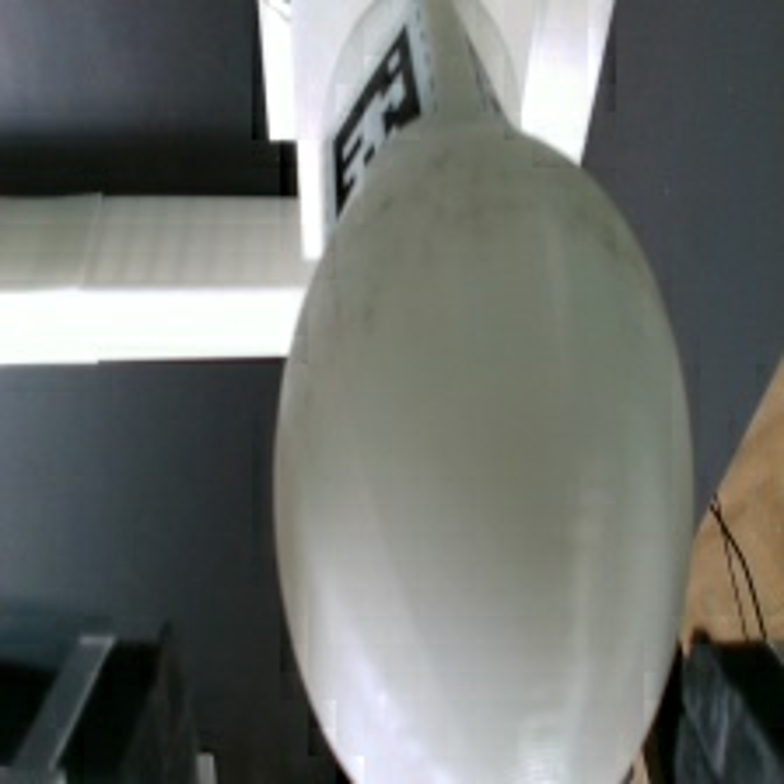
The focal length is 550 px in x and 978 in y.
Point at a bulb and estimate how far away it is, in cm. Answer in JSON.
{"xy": [474, 456], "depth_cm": 6.2}
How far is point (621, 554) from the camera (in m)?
0.063
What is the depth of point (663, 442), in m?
0.068
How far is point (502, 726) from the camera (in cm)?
6.0
